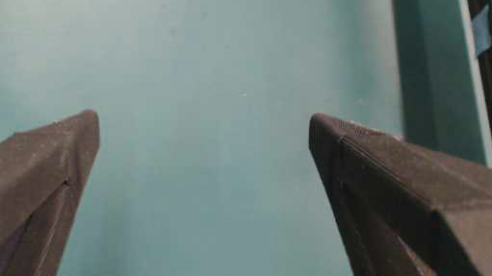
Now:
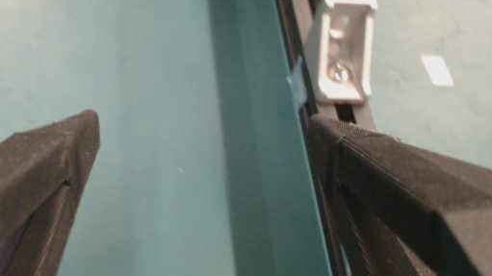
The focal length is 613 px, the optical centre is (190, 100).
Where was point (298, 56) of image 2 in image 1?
[485, 4]
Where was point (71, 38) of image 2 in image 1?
out of view
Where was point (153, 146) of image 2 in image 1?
[335, 78]
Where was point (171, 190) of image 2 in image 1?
[352, 120]
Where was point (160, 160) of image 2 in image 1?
[341, 91]
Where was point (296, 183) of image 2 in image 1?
[466, 122]
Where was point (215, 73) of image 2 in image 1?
[391, 10]
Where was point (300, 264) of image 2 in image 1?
hidden
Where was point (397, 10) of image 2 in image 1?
out of view
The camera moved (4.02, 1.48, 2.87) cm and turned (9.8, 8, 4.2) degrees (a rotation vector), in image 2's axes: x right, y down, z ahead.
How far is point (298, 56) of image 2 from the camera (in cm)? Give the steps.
In image 1: (485, 4)
Lens distortion: small
Corrected for the turn = (485, 4) rotated by (-9.8, -8, -4.2) degrees = (379, 95)
Parallax in x = 379 − 298 = 81 px
Pixels from centre = 379 − 190 = 189 px
Depth = (focal length × move right − pixels from centre × move ahead) / parallax = (613 × 4.02 − 189 × 2.87) / 81 = (2464.26 − 542.43) / 81 = 1921.83 / 81 = 23.7 cm
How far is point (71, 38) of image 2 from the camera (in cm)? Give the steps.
In image 1: out of view, so can't triangulate
Depth ≈ 27.2 cm
